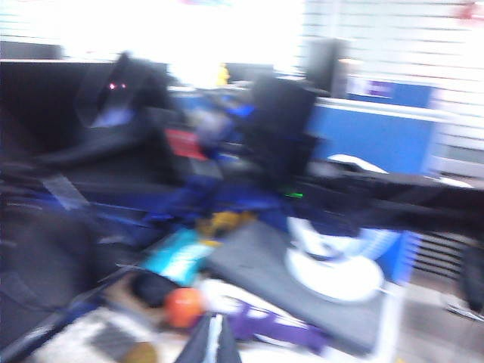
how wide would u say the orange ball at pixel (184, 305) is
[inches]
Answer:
I'd say 3.2 in.
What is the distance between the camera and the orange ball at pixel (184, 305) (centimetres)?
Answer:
Around 69.6 cm.
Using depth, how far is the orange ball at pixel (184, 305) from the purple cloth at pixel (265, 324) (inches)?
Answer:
Estimated: 6.5 in.
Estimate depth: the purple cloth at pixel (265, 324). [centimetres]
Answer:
The camera is 68.0 cm from the purple cloth at pixel (265, 324).
